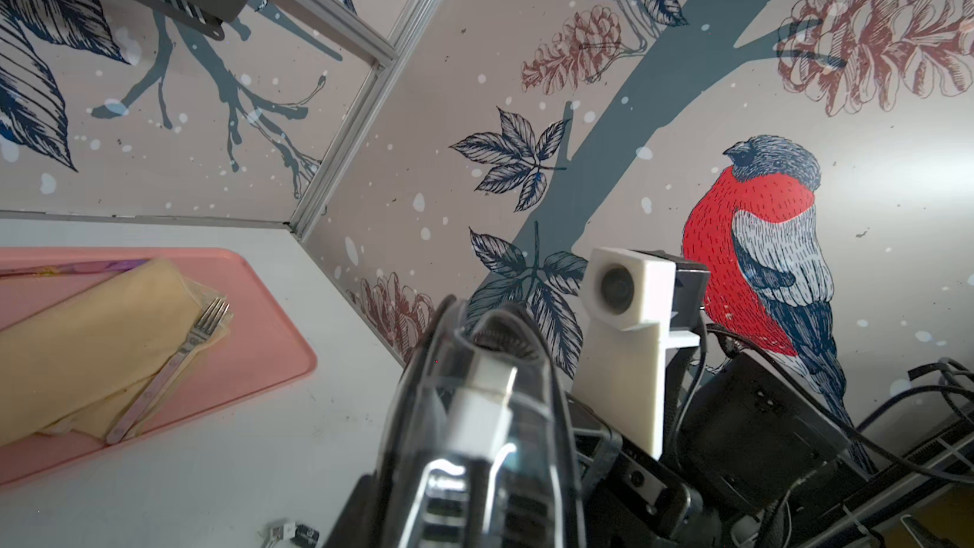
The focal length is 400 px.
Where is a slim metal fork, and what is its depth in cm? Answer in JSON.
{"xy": [214, 314], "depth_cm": 54.8}
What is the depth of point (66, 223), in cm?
54.0
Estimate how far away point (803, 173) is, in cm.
54.1
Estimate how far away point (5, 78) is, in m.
0.451
